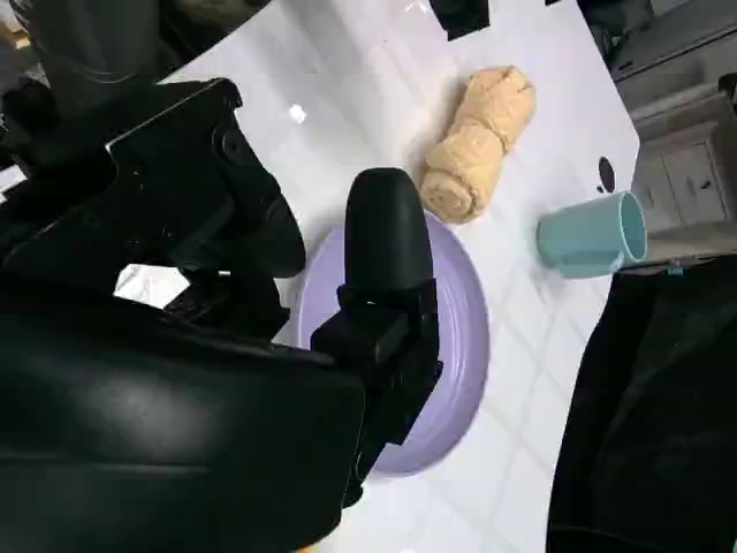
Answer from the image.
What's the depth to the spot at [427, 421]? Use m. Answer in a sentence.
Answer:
The distance from the camera to the spot at [427, 421] is 0.381 meters.
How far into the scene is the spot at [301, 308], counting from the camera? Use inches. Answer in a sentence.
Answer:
The camera sees the spot at [301, 308] at a depth of 11.6 inches.
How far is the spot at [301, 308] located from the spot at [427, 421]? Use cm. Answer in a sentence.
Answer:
The direct distance between the spot at [301, 308] and the spot at [427, 421] works out to 16.2 centimeters.
